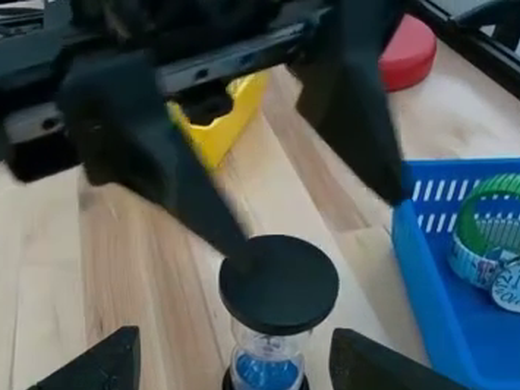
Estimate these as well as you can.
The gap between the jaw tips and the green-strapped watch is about 24.5 centimetres.
